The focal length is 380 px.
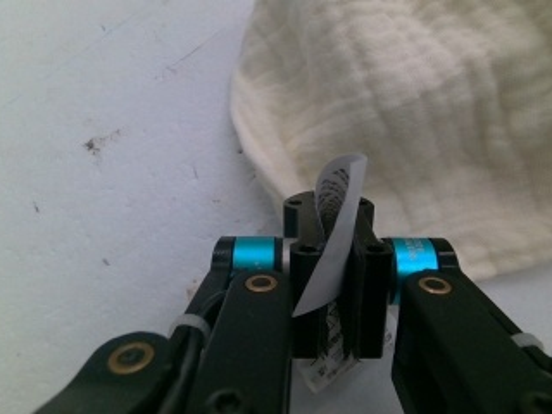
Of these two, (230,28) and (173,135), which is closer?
(173,135)

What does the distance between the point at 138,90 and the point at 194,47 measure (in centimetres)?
2.9

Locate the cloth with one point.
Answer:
[457,111]

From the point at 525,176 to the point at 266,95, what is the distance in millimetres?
81

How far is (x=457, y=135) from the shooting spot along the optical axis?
0.10 meters

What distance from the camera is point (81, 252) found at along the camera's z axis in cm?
11.7

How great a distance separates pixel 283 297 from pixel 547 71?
114mm

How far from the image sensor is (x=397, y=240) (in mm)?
80

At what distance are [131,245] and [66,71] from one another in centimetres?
8.1

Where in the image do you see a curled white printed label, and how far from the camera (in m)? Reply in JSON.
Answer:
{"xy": [340, 185], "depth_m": 0.081}

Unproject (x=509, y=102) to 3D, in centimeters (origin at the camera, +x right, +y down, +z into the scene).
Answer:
(7.4, -3.3, 11.6)

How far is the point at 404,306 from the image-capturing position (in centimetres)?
7.0

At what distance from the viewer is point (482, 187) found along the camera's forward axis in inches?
3.88

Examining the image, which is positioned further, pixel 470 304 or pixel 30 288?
pixel 30 288

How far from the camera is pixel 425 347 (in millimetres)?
61

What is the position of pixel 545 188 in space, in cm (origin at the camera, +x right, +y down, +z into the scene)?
(7.6, -0.5, 10.2)

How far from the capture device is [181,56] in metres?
0.15

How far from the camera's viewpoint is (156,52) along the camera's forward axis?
15.0 centimetres

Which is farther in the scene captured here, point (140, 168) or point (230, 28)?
point (230, 28)
